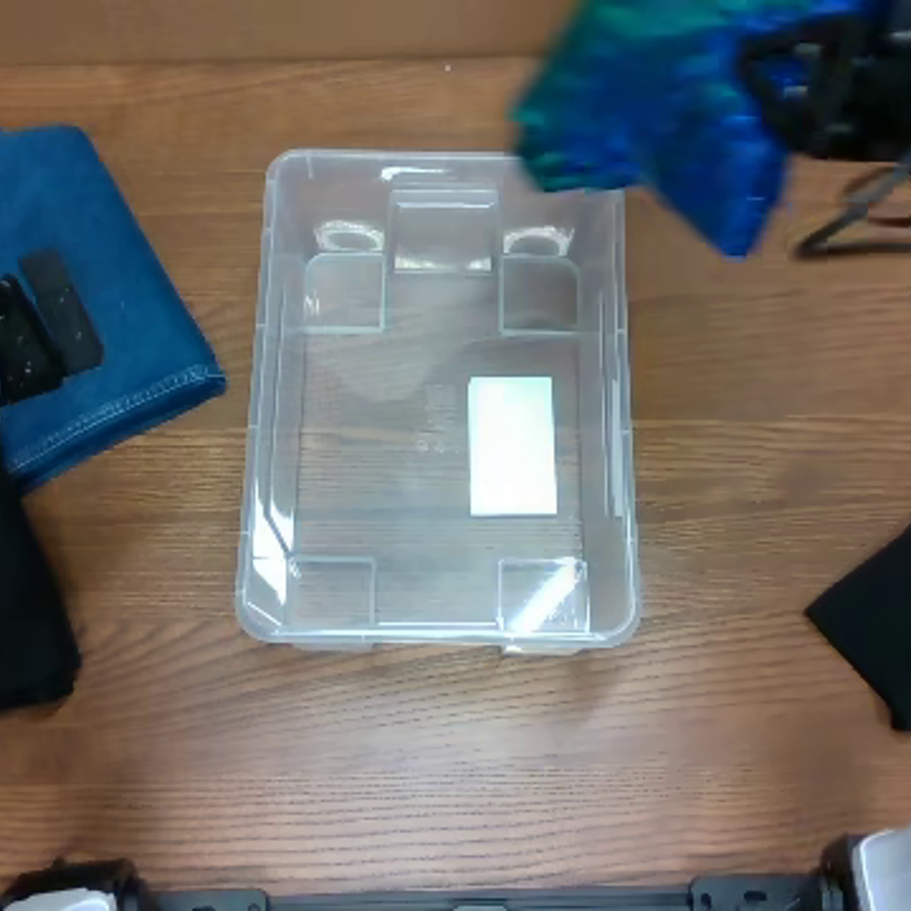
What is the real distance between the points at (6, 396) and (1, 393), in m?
0.003
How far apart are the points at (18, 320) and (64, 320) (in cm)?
2.9
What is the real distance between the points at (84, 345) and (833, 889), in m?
0.544
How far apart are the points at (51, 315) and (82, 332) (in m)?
0.018
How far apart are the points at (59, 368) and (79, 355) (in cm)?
1.7
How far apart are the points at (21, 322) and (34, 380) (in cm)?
3.4
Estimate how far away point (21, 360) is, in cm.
61.9
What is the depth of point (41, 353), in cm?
61.8
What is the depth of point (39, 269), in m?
0.624
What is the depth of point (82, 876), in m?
0.682
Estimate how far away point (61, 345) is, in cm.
63.9
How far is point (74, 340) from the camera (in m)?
0.638
